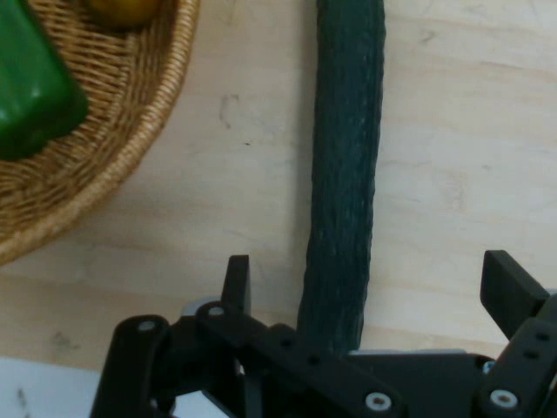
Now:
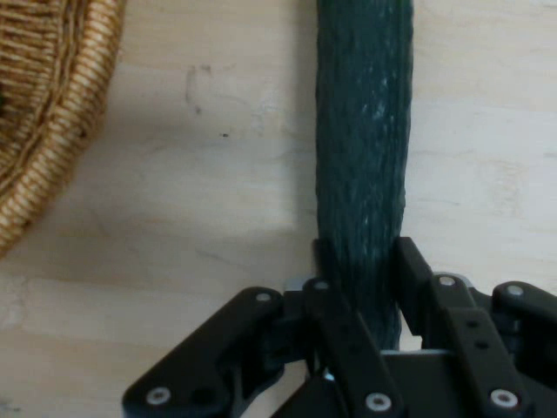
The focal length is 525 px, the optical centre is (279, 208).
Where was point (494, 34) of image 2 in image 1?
[444, 80]
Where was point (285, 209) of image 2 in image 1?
[290, 199]
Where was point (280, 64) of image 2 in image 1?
[289, 96]
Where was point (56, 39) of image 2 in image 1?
[129, 72]
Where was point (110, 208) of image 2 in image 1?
[160, 194]
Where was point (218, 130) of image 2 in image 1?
[242, 140]
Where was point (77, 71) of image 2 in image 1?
[163, 81]
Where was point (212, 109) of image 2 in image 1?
[239, 125]
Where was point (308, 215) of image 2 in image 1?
[307, 204]
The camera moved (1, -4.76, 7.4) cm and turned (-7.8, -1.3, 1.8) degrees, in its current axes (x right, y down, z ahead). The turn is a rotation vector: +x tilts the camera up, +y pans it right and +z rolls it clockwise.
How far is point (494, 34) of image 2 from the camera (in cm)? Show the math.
Match in image 1: (444, 80)
Lens distortion: small
Corrected for the turn = (444, 80) rotated by (7.8, 1.3, -1.8) degrees = (459, -6)
Disparity in y = -6 − 34 = -40 px
Pixels from centre = -6 − 208 = -214 px
Depth = (focal length × move down − pixels from centre × move ahead) / disparity = (525 × (-4.76) − (-214) × 7.4) / (-40) = (-2499 − (-1583.6)) / (-40) = -915.4 / (-40) = 22.9 cm
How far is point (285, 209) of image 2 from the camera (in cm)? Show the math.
Match in image 1: (290, 199)
Lens distortion: small
Corrected for the turn = (290, 199) rotated by (7.8, 1.3, -1.8) degrees = (301, 126)
Disparity in y = 126 − 209 = -83 px
Pixels from centre = 126 − 208 = -82 px
Depth = (focal length × move down − pixels from centre × move ahead) / disparity = (525 × (-4.76) − (-82) × 7.4) / (-83) = (-2499 − (-606.8)) / (-83) = -1892.2 / (-83) = 22.8 cm
